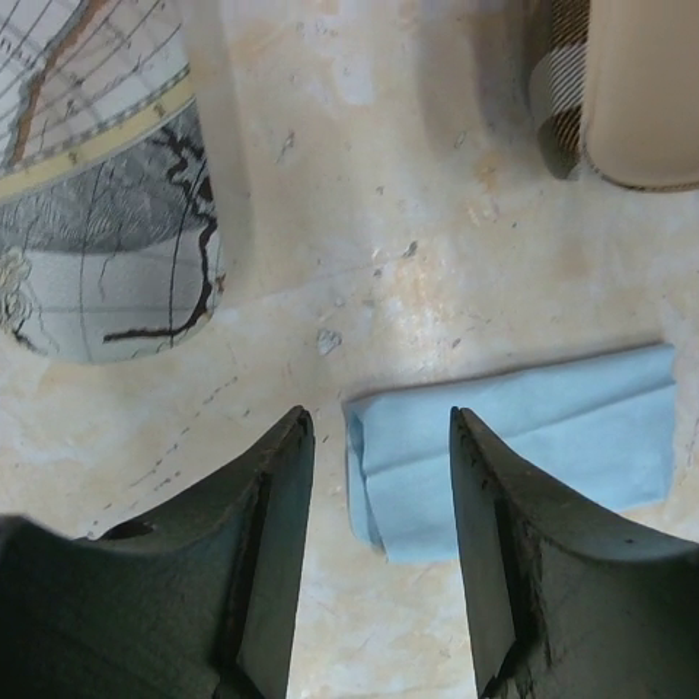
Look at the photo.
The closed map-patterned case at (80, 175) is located 0.095m from the end effector's fingertips.
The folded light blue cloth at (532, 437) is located 0.094m from the end effector's fingertips.
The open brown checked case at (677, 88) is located 0.152m from the end effector's fingertips.
